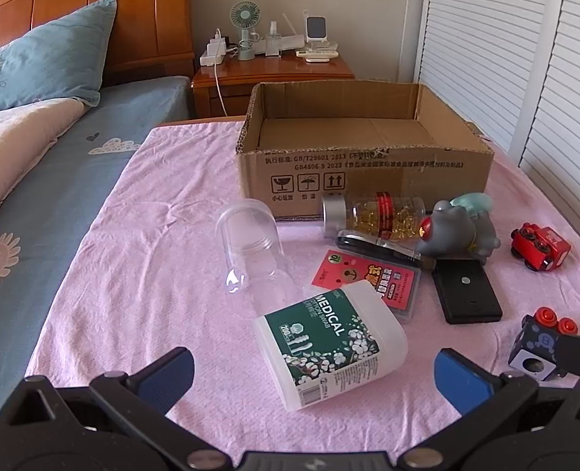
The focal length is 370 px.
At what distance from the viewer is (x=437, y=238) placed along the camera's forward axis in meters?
0.292

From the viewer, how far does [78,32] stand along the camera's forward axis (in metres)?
0.859

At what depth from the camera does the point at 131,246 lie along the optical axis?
0.345 m

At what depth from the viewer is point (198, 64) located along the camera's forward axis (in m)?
1.125

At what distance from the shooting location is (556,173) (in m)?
0.571

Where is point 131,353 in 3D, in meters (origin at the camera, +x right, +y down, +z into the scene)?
(-0.122, 0.087, 0.252)

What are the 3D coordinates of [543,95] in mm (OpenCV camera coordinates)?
(500, -295, 573)

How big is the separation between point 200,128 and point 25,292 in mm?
355

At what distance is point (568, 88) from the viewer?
1.627 feet

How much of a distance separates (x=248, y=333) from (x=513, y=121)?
2.687 ft

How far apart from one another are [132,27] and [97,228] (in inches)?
38.34

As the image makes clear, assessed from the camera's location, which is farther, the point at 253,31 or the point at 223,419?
the point at 253,31

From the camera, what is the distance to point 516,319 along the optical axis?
0.259m

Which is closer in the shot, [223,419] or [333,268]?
[223,419]

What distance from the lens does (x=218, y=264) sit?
0.323 m

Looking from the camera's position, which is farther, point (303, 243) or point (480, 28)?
point (480, 28)

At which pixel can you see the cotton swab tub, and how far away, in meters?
(332,342), 0.209 meters

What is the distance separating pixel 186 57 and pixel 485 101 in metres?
0.912
